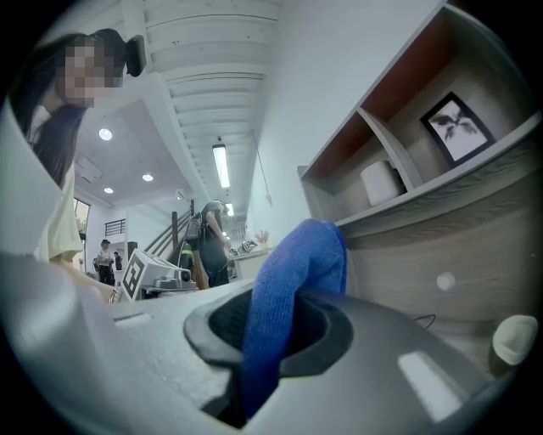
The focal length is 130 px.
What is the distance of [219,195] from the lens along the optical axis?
3652 millimetres

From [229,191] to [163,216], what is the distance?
7.268 feet

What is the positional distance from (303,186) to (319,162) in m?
0.109

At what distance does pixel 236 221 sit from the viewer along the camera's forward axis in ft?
14.480

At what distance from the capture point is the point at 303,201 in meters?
0.846

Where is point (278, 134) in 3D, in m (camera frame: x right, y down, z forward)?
(0.057, -0.726, 1.022)

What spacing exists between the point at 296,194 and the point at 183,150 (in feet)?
6.271

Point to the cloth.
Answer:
(293, 281)

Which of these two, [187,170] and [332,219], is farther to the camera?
[187,170]

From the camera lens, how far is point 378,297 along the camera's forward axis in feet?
1.049

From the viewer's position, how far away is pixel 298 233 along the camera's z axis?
93 mm

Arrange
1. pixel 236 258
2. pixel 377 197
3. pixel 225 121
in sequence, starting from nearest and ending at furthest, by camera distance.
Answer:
pixel 377 197
pixel 236 258
pixel 225 121

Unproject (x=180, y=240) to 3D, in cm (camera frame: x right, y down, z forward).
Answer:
(-308.4, 79.2, 371.4)

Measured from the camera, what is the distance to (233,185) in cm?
332.8

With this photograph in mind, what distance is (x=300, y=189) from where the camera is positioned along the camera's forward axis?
85.0cm

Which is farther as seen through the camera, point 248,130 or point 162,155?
point 162,155

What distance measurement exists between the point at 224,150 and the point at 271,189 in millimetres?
1004

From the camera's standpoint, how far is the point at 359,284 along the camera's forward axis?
403 mm
